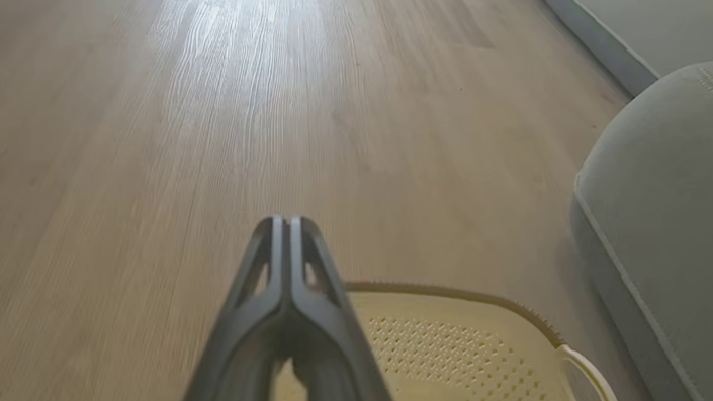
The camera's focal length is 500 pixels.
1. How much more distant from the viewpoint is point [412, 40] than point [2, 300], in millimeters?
762 mm
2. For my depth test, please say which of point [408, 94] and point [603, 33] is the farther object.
Point [603, 33]
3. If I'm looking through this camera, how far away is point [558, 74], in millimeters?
1340 mm
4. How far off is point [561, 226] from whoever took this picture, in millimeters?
886 mm
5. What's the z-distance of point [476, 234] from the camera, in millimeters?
818 mm
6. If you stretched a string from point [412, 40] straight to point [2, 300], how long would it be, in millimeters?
1085 mm
